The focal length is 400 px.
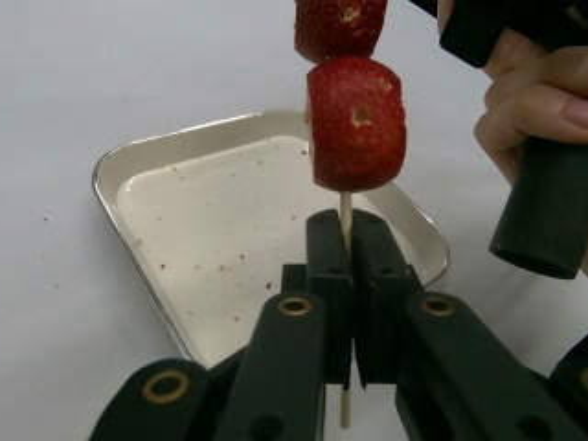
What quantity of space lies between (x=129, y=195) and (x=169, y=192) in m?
0.021

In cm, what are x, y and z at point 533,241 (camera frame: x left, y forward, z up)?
(-6.7, 10.9, -0.6)

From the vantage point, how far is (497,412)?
4.7 cm

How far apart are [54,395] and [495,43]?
20.1 centimetres

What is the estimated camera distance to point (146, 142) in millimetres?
220

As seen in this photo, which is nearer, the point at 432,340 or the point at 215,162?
the point at 432,340

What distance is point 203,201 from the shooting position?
0.221 metres

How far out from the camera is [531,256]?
0.361 feet

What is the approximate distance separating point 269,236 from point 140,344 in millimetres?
82

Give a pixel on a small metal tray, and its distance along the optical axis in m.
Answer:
[136,166], 0.221 m

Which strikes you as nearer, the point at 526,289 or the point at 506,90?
the point at 506,90

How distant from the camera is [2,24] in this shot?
299 millimetres

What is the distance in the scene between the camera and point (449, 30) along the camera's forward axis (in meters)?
0.133

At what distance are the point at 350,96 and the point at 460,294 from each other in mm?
171

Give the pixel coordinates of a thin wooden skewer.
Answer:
[346,214]

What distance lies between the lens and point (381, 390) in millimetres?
174

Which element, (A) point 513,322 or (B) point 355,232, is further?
(A) point 513,322

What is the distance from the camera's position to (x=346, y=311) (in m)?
0.078

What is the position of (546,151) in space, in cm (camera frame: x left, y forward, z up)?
(-7.3, 11.3, 2.0)
